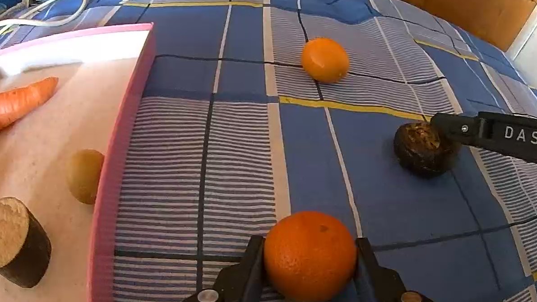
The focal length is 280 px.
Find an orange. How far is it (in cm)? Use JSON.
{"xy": [310, 257], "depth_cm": 9.7}
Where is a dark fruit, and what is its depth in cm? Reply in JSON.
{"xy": [423, 151], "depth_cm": 16.5}
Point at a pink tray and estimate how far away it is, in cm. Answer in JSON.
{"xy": [118, 146], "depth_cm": 10.9}
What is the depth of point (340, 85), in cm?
21.4
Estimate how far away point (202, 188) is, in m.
0.130
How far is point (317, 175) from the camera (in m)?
0.154
